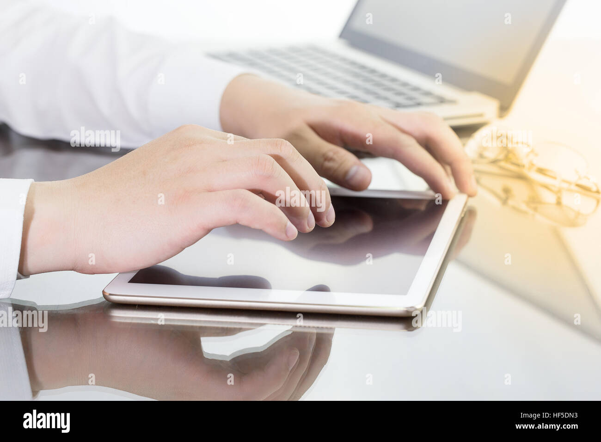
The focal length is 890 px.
<question>Estimate the camera's range to the white tablet.
Options: 46.0 cm | 87.8 cm | 24.1 cm</question>
<answer>46.0 cm</answer>
<question>The laptop keyboard is how far from the camera?
Options: 77.5 cm | 30.3 cm | 48.5 cm</question>
<answer>77.5 cm</answer>
